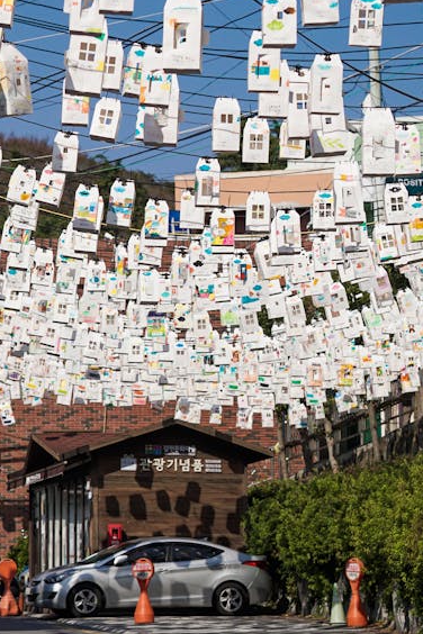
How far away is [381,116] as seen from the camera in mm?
16520

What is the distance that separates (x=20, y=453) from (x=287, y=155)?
131ft

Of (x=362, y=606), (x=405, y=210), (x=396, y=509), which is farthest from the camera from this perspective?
(x=362, y=606)

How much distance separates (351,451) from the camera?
168 feet

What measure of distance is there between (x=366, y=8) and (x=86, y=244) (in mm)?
8159

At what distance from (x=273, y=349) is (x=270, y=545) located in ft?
19.7

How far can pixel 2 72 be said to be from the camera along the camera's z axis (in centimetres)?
1365

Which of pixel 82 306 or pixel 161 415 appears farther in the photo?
pixel 161 415

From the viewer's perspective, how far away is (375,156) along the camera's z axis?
16.5 meters

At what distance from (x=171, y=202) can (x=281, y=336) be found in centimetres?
2926

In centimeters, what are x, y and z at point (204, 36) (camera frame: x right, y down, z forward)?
(-6, -225, 1300)

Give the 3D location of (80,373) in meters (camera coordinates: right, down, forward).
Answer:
(-2.88, 1.25, 35.57)

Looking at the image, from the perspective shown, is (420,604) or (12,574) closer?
(420,604)

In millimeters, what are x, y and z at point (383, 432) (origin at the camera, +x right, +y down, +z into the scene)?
(5049, 3397, 48039)

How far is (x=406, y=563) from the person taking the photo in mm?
24352

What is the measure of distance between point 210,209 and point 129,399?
57.0 ft

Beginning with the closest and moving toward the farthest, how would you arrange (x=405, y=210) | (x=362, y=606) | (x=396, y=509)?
(x=405, y=210) < (x=396, y=509) < (x=362, y=606)

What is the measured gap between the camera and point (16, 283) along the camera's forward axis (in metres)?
24.8

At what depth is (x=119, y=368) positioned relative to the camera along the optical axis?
3339 centimetres

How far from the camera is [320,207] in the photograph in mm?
19977

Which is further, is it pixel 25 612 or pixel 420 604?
pixel 25 612

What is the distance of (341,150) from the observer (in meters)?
14.9

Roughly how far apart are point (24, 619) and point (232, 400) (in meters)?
7.21
